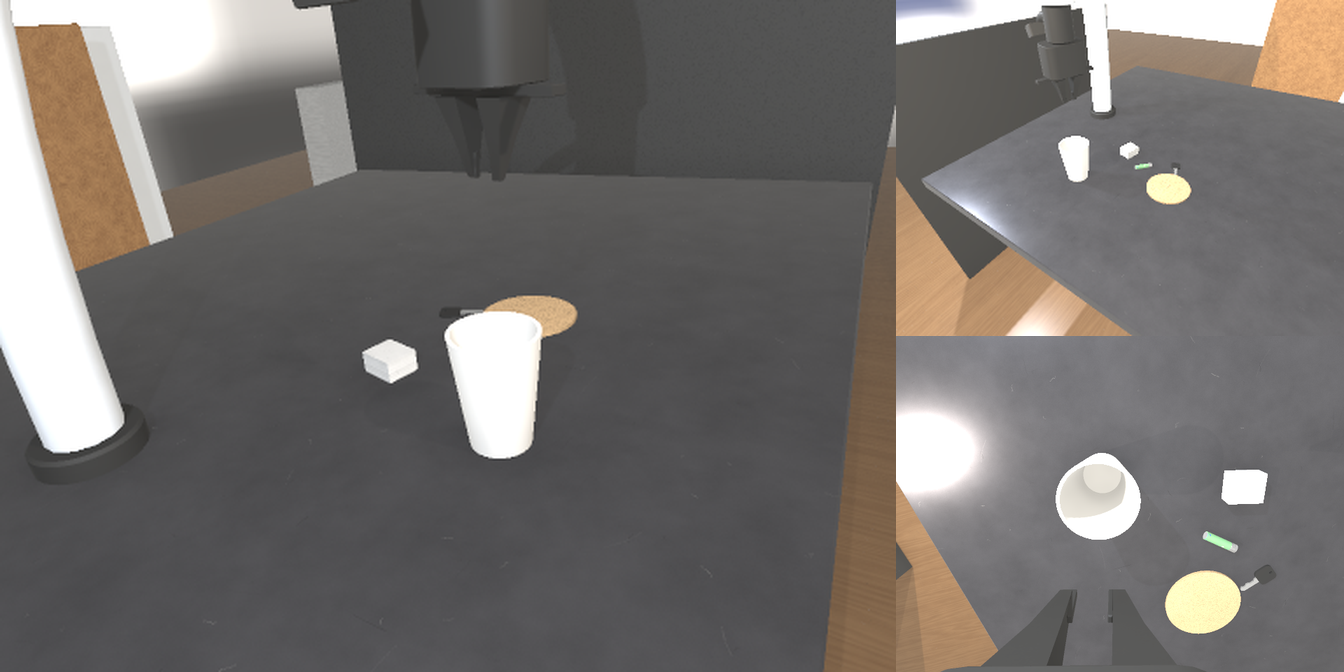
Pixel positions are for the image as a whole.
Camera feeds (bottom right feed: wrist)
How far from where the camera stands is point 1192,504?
32.6cm

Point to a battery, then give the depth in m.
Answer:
(1220,541), 0.333 m

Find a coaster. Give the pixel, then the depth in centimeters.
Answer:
(1202, 602), 37.0 centimeters

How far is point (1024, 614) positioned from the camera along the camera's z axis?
375 millimetres

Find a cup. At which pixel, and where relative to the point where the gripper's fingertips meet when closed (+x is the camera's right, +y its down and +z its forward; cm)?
(1098, 498), offset (-1.1, -4.7, 17.5)

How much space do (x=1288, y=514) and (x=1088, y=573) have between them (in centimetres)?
25.7

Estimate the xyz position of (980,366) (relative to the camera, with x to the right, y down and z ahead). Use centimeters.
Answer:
(-13.6, -13.5, 27.0)

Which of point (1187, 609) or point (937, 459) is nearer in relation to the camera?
point (937, 459)

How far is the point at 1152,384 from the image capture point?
280 mm

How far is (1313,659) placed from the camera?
417mm

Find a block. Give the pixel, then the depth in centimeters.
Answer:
[1244,487], 29.8 centimeters

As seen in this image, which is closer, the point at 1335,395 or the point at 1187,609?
the point at 1335,395

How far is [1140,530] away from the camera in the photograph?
0.336 m

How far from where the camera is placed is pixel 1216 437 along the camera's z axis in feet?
0.984

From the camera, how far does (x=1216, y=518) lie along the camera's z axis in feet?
1.093

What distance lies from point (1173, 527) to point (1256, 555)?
4.56 inches

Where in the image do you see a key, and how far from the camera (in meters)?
(1260, 577), 0.360 meters

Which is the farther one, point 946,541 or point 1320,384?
point 946,541

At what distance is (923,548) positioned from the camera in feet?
3.453

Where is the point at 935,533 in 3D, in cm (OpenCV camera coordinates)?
(-22.1, 3.5, 33.0)

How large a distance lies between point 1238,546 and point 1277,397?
6.92 inches

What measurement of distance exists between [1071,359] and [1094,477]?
119 millimetres
